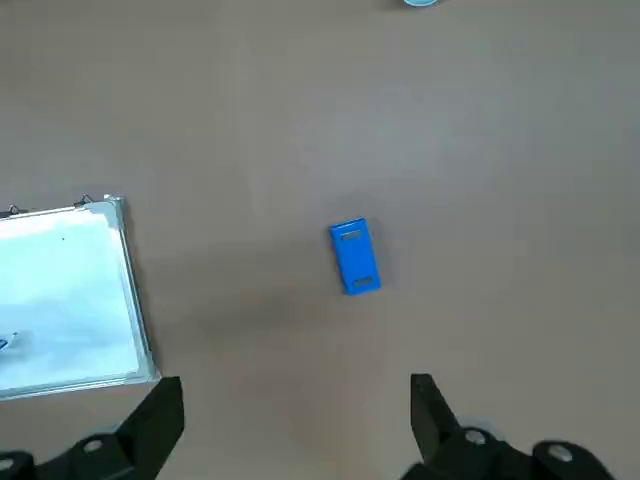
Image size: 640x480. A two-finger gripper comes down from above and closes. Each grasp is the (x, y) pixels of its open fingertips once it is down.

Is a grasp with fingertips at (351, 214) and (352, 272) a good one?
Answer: No

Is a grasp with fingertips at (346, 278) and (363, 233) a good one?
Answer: No

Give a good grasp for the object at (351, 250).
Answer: [[332, 261], [378, 249]]

